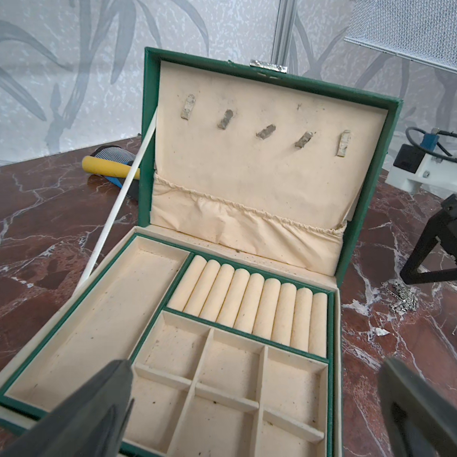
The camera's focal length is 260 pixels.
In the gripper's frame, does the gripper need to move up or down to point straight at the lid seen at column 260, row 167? Up
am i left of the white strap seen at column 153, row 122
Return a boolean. False
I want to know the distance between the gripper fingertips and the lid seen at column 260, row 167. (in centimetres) 20.0cm
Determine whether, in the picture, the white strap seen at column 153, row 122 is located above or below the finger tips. Above
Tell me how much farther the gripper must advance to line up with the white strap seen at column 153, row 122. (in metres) 0.217m
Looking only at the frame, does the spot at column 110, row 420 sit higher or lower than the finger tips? Lower
